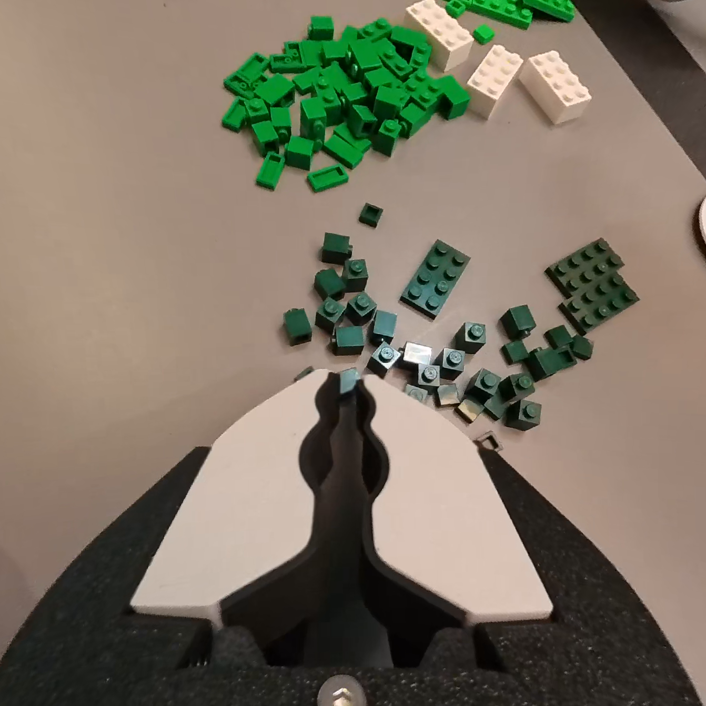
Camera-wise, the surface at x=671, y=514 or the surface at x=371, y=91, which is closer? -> I'd say the surface at x=671, y=514.
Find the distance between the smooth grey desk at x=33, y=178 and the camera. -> The camera is 0.172 m from the smooth grey desk at x=33, y=178.
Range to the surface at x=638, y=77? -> The camera is 0.247 m from the surface at x=638, y=77.
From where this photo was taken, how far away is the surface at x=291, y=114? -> Depth: 0.203 m.
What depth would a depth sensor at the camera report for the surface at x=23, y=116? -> 0.183 m.
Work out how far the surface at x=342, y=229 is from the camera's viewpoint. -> Roughly 0.182 m from the viewpoint.
